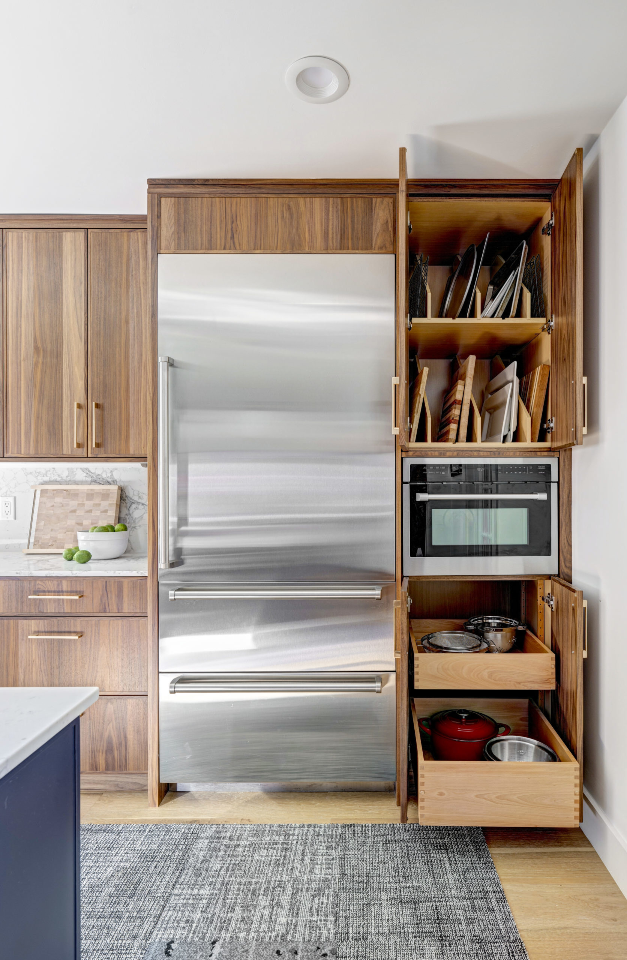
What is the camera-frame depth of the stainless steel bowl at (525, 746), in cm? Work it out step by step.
Edge pixels: (483, 751), (555, 752)
Actual size across the line of sight ~ 26.3 cm
Apparent size = sqrt((555 - 483)**2 + (752 - 751)**2) = 72 px
Focal length ~ 560 px
Distance from the camera = focal length * actual size / apparent size = 560 * 26.3 / 72 = 204.6 cm
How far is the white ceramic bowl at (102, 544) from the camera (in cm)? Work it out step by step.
Edge pixels: (78, 545), (127, 544)
Actual size across the line of sight ~ 20.8 cm
Apparent size = sqrt((127 - 78)**2 + (545 - 544)**2) = 49 px
Distance from the camera = focal length * actual size / apparent size = 560 * 20.8 / 49 = 237.7 cm
